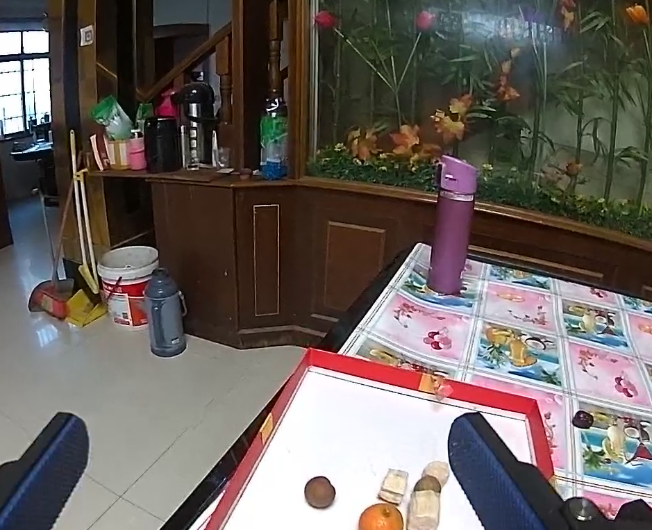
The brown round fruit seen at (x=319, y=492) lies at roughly 0.28 m from the camera.
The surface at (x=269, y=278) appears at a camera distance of 1.74 m.
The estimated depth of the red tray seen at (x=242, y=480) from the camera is 0.29 m.
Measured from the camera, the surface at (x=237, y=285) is 1.70 m away.
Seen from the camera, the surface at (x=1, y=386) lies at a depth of 1.33 m.
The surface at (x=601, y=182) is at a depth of 1.32 m.
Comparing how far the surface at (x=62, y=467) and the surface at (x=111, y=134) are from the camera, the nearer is the surface at (x=62, y=467).
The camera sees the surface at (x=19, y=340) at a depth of 1.66 m.
